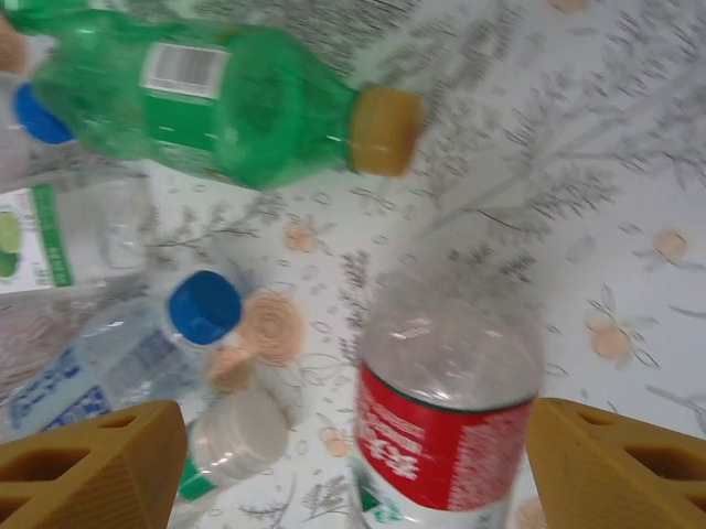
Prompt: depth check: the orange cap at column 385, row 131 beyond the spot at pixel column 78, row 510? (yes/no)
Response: Yes.

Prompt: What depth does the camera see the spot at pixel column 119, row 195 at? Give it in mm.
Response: I'd say 229 mm.

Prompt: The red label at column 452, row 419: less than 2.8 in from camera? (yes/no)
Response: No.

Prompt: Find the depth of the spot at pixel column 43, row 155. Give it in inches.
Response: Looks like 9.1 in.

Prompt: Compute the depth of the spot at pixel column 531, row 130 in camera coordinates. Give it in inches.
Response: About 6.6 in.

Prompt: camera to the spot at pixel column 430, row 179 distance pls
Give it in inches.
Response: I'd say 7.3 in.

